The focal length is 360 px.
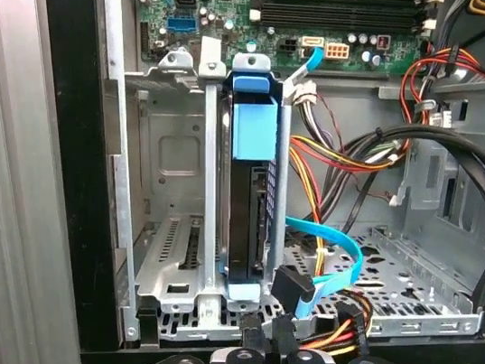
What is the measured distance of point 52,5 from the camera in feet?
0.47

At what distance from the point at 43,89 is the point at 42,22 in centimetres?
5.4

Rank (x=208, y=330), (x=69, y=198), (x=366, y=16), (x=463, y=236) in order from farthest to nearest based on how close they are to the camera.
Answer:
(x=366, y=16), (x=463, y=236), (x=208, y=330), (x=69, y=198)

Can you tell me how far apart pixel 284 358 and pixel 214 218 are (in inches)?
3.38

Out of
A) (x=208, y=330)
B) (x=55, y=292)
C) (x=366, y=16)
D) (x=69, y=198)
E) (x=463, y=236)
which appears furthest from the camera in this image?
(x=55, y=292)

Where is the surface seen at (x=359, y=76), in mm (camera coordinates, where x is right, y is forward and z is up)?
(105, 323, 94)

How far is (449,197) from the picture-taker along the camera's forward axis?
28.8cm

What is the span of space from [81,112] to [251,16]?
17.7cm

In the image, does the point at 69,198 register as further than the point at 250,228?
No

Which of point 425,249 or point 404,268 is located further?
point 425,249

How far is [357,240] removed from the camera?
1.115 feet

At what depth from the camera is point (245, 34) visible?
0.30 meters

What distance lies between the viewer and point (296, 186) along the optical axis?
337mm

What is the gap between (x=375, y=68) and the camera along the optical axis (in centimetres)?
31.4

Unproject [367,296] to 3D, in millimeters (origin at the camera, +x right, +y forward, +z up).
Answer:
(83, 233, -76)

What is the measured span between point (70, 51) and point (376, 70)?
255 millimetres

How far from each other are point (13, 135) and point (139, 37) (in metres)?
0.14

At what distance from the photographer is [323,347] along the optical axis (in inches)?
6.77

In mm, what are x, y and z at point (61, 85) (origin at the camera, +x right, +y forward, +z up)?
(-74, 147, 40)

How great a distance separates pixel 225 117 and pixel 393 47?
0.682ft

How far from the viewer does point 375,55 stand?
1.023 ft

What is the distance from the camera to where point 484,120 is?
251 millimetres

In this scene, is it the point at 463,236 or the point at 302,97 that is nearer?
the point at 463,236
